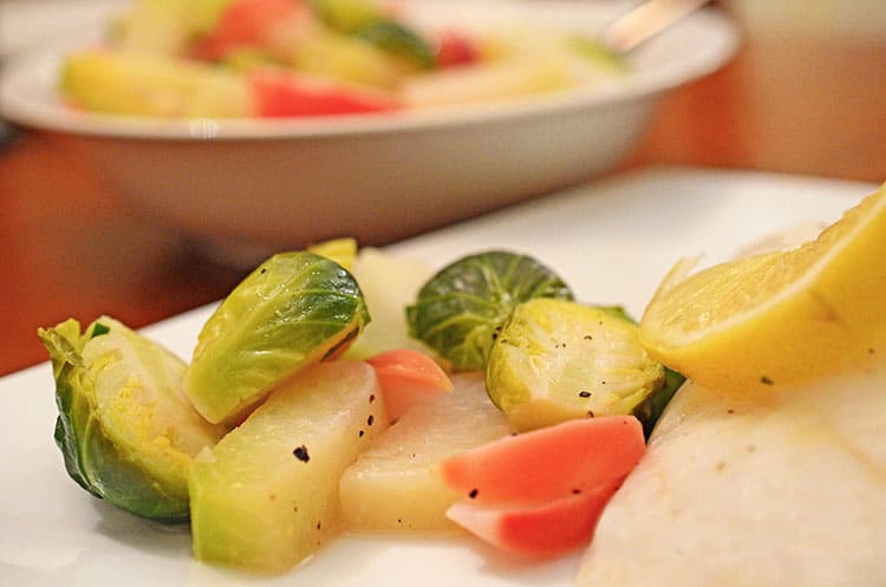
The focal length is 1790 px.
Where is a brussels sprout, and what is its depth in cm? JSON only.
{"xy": [125, 418], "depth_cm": 26.6}
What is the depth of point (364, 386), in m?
0.278
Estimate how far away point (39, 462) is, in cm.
28.5
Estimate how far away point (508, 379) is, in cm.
27.3
